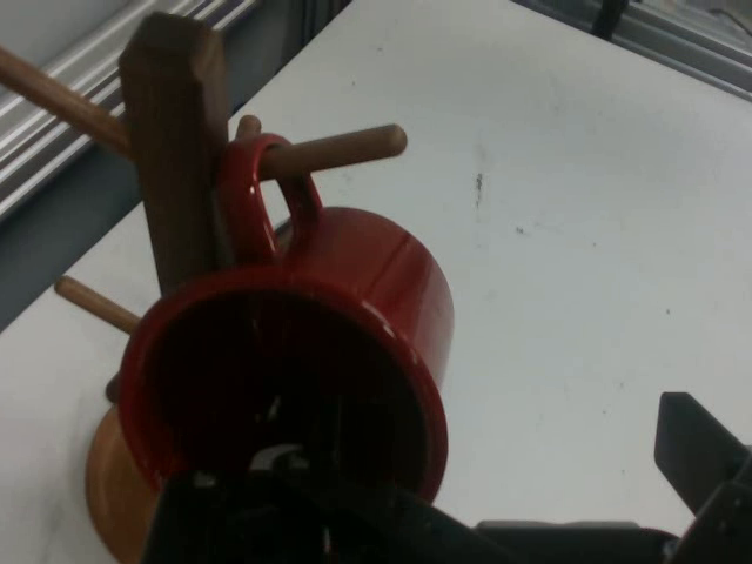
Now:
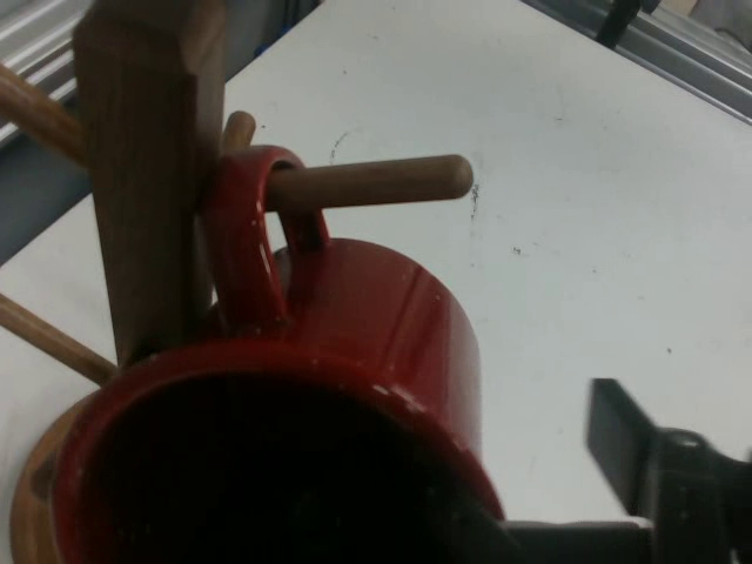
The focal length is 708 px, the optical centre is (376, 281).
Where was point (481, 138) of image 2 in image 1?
[482, 131]
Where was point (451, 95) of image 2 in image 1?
[452, 95]
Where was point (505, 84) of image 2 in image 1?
[503, 80]
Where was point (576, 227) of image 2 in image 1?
[575, 205]
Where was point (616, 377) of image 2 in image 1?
[618, 338]
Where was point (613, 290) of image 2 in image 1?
[613, 260]
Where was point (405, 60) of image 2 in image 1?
[408, 67]
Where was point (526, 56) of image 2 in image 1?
[522, 53]
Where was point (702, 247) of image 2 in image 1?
[697, 215]
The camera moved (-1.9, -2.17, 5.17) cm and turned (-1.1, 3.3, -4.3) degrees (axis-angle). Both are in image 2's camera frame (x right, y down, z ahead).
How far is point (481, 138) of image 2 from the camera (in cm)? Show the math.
Match in image 1: (482, 131)
Lens distortion: small
Without the rotation = (482, 131) rotated by (1.1, -3.3, 4.3) degrees = (452, 125)
Parallax in x = 452 - 481 = -29 px
Pixels from centre = 452 - 376 = 76 px
Depth = (focal length * move right - pixels from centre * move ahead) / parallax = (708 * (-1.9) - 76 * 5.17) / (-29) = (-1345.2 - 392.92) / (-29) = -1738.12 / (-29) = 59.9 cm
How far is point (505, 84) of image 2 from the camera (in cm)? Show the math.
Match in image 1: (503, 80)
Lens distortion: small
Without the rotation = (503, 80) rotated by (1.1, -3.3, 4.3) degrees = (477, 76)
Parallax in x = 477 - 505 = -28 px
Pixels from centre = 477 - 376 = 101 px
Depth = (focal length * move right - pixels from centre * move ahead) / parallax = (708 * (-1.9) - 101 * 5.17) / (-28) = (-1345.2 - 522.17) / (-28) = -1867.37 / (-28) = 66.7 cm
